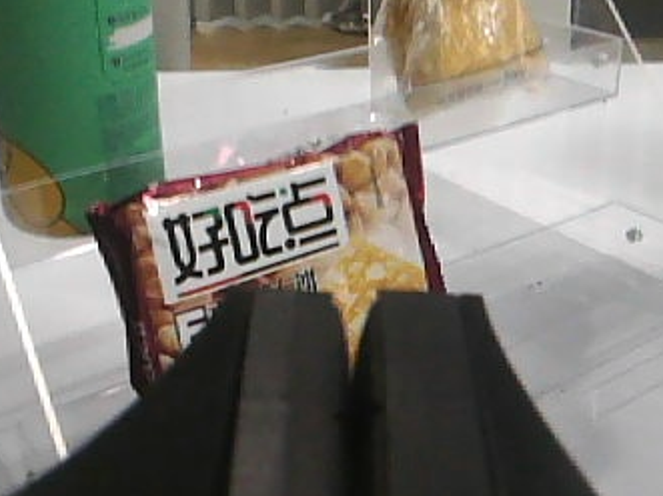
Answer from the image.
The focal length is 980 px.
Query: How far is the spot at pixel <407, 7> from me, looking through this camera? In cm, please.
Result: The distance between the lens and the spot at pixel <407, 7> is 47.7 cm.
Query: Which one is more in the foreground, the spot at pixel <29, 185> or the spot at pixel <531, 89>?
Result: Of the spot at pixel <531, 89> and the spot at pixel <29, 185>, the one nearer the lens is the spot at pixel <29, 185>.
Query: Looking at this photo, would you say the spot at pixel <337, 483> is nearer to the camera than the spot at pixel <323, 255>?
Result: Yes
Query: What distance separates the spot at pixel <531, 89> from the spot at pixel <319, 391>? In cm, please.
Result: The vector from the spot at pixel <531, 89> to the spot at pixel <319, 391> has a length of 42.8 cm.
